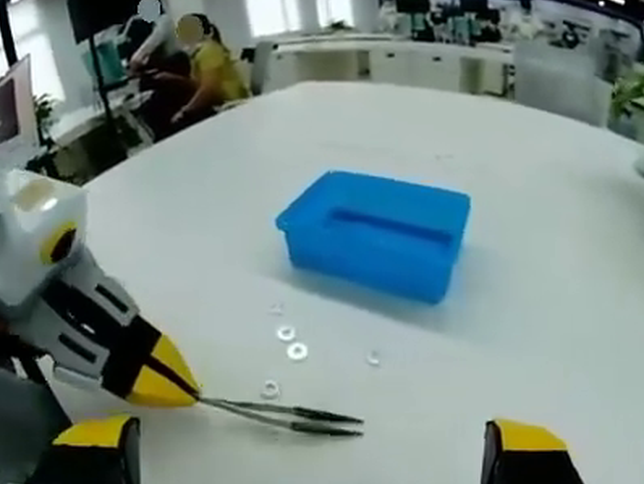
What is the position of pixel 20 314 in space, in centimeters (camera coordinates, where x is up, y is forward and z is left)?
(-3.9, 13.3, 16.9)

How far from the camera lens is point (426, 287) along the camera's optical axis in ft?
0.917

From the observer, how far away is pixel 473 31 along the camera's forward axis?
400.0 cm

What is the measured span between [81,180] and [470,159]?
2756mm

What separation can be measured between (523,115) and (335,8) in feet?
19.168

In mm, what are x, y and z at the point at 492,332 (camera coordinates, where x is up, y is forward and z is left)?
(-75, 256, -145)

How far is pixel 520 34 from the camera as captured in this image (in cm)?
362.3

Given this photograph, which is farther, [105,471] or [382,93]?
[382,93]

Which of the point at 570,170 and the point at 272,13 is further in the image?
the point at 272,13

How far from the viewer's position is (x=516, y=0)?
3.402 metres

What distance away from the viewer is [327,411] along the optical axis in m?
0.218

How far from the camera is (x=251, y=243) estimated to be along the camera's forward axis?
15.26 inches

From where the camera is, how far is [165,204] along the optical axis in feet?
1.620

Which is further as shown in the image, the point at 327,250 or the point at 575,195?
the point at 575,195

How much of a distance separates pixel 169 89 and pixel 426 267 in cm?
233.4

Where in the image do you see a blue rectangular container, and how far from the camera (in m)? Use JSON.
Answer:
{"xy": [376, 232], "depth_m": 0.376}

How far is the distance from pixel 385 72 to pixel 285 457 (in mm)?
2836

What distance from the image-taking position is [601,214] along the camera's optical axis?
0.378 m
